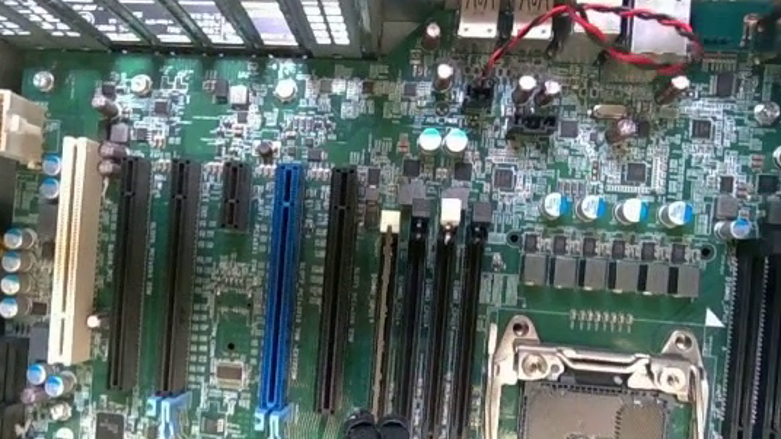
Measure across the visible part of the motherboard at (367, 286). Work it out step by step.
Physical span ~ 27.2 cm
Edges: (4, 299), (735, 274)
Span in pixels = sqrt((735 - 4)**2 + (299 - 274)**2) = 731 px
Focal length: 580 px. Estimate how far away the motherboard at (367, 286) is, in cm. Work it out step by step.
Depth = focal length * physical span / span in pixels = 580 * 27.2 / 731 = 21.6 cm
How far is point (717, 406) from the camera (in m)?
0.200
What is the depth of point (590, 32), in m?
0.180
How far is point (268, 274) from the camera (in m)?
0.212
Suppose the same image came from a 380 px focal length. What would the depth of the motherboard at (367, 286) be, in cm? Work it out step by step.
Depth = focal length * physical span / span in pixels = 380 * 27.2 / 731 = 14.1 cm
